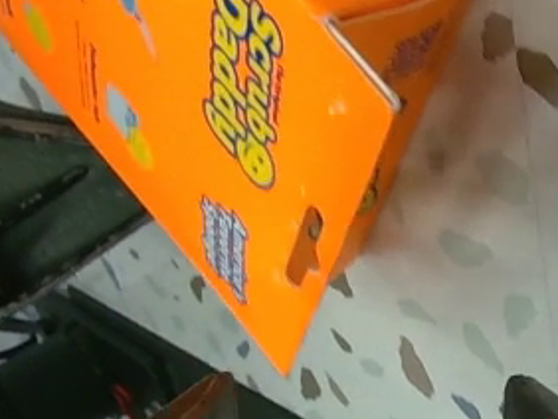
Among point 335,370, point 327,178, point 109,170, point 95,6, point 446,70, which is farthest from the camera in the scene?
point 335,370

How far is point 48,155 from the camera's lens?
0.245 metres

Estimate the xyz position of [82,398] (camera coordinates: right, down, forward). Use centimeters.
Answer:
(-11.6, 11.2, 46.6)

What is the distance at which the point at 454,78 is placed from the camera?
168 millimetres

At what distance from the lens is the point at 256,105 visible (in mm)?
155

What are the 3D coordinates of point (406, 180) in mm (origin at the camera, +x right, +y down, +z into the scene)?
(32, -7, 195)

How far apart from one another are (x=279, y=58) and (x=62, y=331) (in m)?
0.401

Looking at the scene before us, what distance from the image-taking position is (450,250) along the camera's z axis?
0.631 ft

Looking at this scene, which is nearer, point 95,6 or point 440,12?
point 440,12

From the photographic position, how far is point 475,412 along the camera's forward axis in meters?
0.212

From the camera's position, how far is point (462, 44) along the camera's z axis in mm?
162

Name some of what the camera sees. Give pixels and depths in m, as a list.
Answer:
- pack (202, 12): 0.156 m

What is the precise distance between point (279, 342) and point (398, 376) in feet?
0.207

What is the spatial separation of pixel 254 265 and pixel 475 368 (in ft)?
0.224

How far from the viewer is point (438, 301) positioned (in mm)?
205

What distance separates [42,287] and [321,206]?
125mm

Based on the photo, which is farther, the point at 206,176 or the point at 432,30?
the point at 206,176

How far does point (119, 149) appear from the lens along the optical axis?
0.218 m
